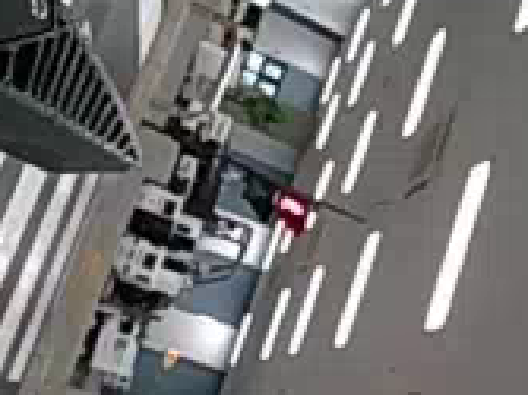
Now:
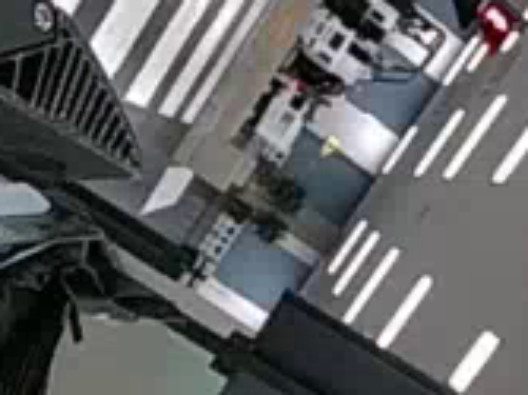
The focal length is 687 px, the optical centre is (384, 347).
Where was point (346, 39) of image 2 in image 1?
[158, 256]
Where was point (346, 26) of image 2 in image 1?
[155, 245]
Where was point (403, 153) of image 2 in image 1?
[244, 342]
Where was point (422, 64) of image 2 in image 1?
[238, 258]
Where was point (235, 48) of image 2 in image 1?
[49, 297]
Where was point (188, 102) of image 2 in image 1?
[11, 362]
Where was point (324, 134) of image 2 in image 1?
[162, 347]
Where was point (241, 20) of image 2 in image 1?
[48, 270]
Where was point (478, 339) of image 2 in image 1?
out of view
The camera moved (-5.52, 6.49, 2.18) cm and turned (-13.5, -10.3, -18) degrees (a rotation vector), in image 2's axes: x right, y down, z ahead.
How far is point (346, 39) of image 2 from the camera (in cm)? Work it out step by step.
Same point in image 1: (158, 256)
Lens distortion: small
Corrected for the turn = (158, 256) rotated by (13.5, 10.3, 18) degrees = (342, 42)
Shift in x = 342 - 346 = -4 px, too small to triangulate
Depth: about 925.7 cm
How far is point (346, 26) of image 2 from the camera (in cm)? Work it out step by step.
Same point in image 1: (155, 245)
Lens distortion: small
Corrected for the turn = (155, 245) rotated by (13.5, 10.3, 18) degrees = (342, 29)
Shift in x = 342 - 346 = -4 px, too small to triangulate
Depth: about 916.0 cm
